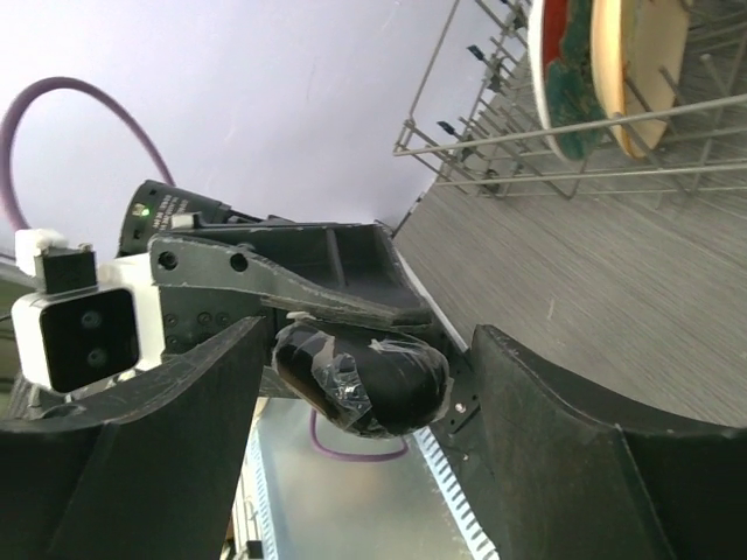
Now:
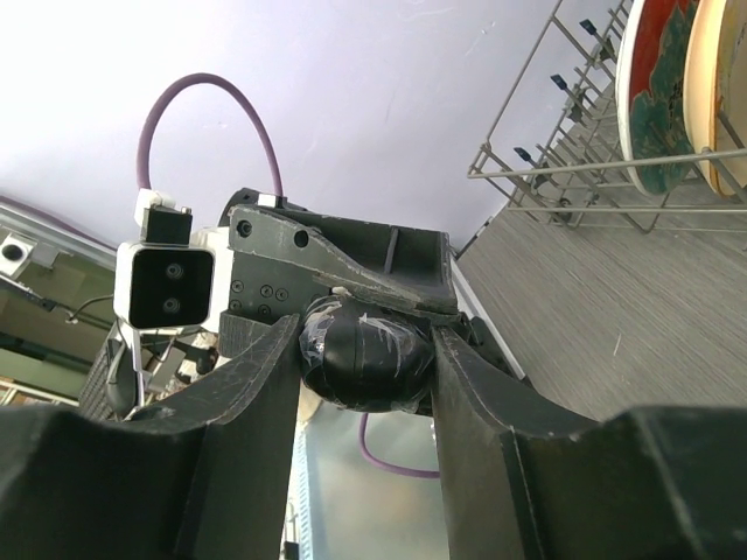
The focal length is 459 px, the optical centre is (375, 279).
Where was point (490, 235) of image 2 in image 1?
[423, 211]
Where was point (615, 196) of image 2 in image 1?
[538, 164]
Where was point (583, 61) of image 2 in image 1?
[498, 30]
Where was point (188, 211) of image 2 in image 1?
moved
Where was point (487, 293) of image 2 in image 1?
[425, 269]
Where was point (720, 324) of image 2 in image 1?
[641, 281]
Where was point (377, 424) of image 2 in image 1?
hidden
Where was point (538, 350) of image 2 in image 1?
[478, 321]
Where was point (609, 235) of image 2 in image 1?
[536, 202]
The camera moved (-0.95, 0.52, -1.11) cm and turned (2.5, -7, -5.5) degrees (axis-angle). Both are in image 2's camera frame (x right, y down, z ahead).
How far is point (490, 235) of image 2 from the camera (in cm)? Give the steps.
In image 1: (423, 211)
Lens distortion: small
With the camera's turn undone = (423, 211) rotated by (-2.5, 7, 5.5) degrees = (486, 238)
Disparity in x = 486 - 490 = -4 px, too small to triangulate
Estimated depth ~ 70.9 cm
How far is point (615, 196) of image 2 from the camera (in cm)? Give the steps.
In image 1: (538, 164)
Lens distortion: small
With the camera's turn undone = (538, 164) rotated by (-2.5, 7, 5.5) degrees = (612, 199)
Disparity in x = 612 - 615 = -3 px, too small to triangulate
Estimated depth ~ 53.0 cm
